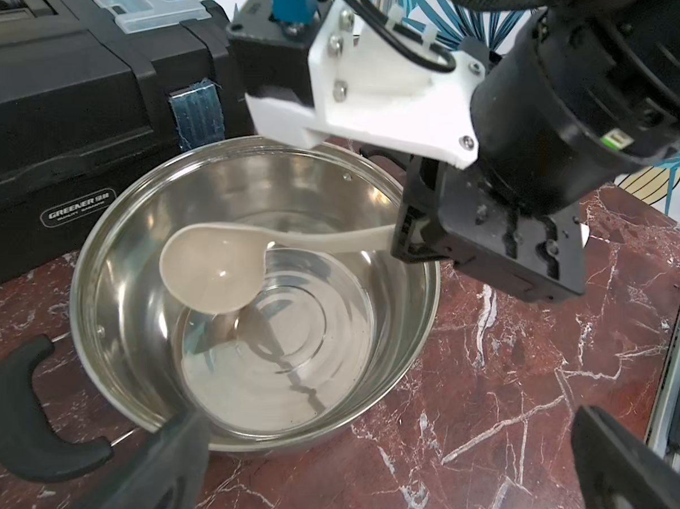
Query: Estimate the straight-line distance from the gripper tips to the spoon at pixel (213, 254).
Result: 11.3 in.
Query: Relative to the claw's center line in the wrist camera, how far up or down is the black handle at pixel (39, 457)?
Result: 3.8 in down.
Query: Estimate how far the black handle at pixel (39, 457) sits to the left or right of the gripper tips.
Result: 6.7 in left.
Query: The black handle at pixel (39, 457) — how far ahead of the fingertips along the approach axis?
Result: 2.0 in.
